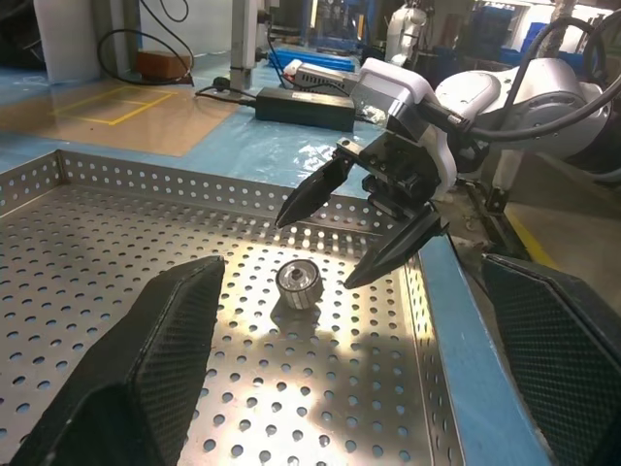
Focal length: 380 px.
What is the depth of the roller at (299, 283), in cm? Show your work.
Physical size ~ 3.9 cm
Opposite edges: (295, 260), (304, 309)
Size in the image = sqrt((304 - 295)**2 + (309 - 260)**2) = 50 px
Distance = focal length * physical size / size in the image = 380 * 3.9 / 50 = 29.6 cm
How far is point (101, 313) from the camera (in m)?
0.263
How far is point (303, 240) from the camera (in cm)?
37.9
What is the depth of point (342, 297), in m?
0.308
